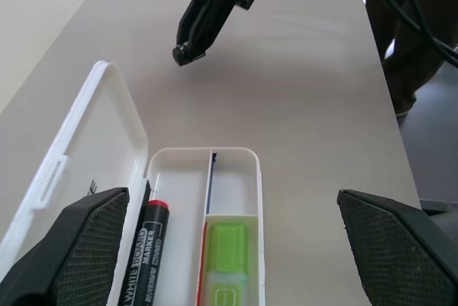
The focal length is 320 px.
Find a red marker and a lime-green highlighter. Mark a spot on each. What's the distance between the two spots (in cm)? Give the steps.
Red marker: at (139, 292), depth ≈ 17.5 cm
Lime-green highlighter: at (227, 292), depth ≈ 17.6 cm
Gap in the image plane ≈ 4.9 cm
Depth gap = 17.6 − 17.5 = 0.1 cm
Total distance = √(gap in the image plane² + depth gap²) = √(4.9² + 0.1²) = 4.9 cm
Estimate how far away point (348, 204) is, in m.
0.098
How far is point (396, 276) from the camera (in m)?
0.072
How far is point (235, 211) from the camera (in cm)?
22.1
